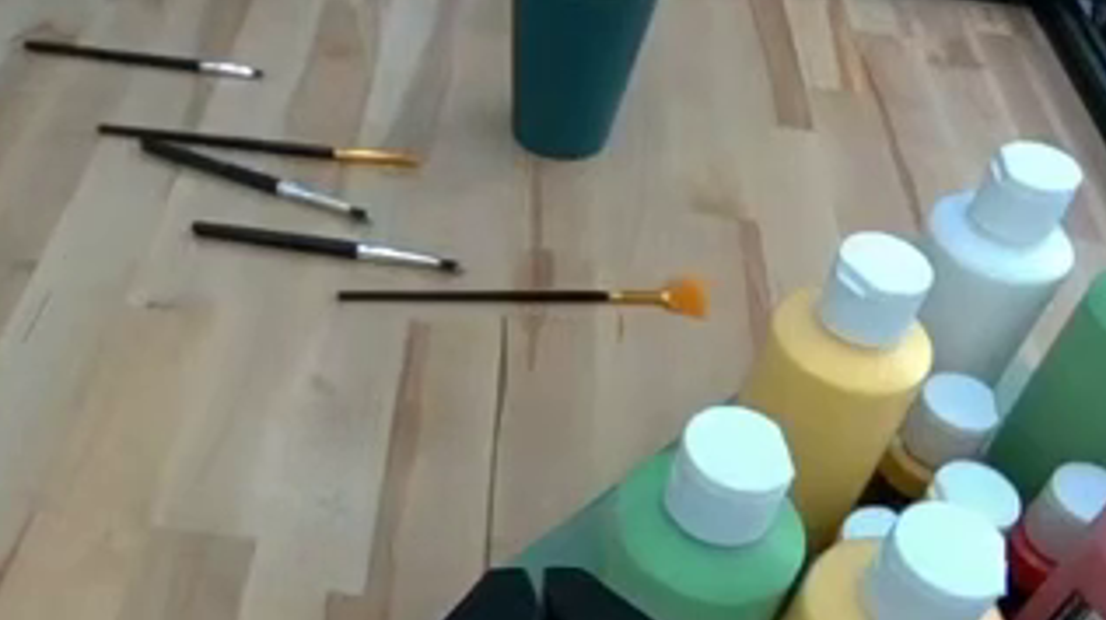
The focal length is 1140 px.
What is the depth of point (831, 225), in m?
0.610
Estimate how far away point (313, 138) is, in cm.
62.0
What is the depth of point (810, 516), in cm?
36.7
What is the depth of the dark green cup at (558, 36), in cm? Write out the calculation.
True size ≈ 6.6 cm
Edges: (512, 36), (642, 36)
Size in the image = 642 - 512 = 130 px
Distance from the camera = focal length * true size / size in the image = 1140 * 6.6 / 130 = 57.9 cm
